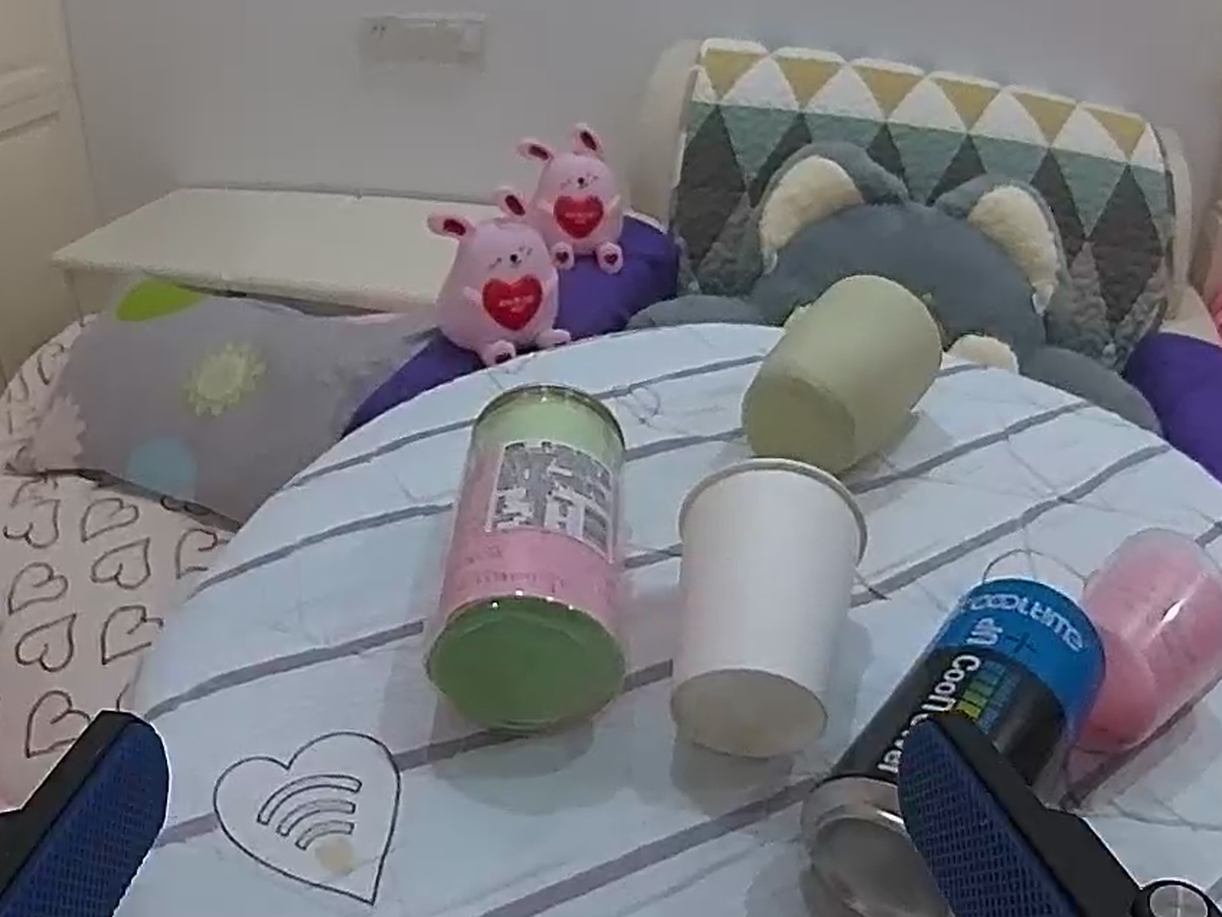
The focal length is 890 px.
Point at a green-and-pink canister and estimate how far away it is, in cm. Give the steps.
Location: (526, 649)
Endpoints: (448, 558), (620, 558)
Apparent span = 620 − 448 = 172 px
Physical span ≈ 5.8 cm
Depth = focal length × physical span ÷ apparent span = 890 × 5.8 ÷ 172 = 30.0 cm
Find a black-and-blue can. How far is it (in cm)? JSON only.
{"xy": [1015, 662], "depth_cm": 23.8}
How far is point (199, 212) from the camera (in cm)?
158.6
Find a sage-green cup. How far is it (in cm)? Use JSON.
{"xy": [837, 390], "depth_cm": 38.8}
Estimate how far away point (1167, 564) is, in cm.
26.6
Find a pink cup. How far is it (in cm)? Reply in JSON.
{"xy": [1166, 617], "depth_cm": 25.2}
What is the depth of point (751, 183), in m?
1.060
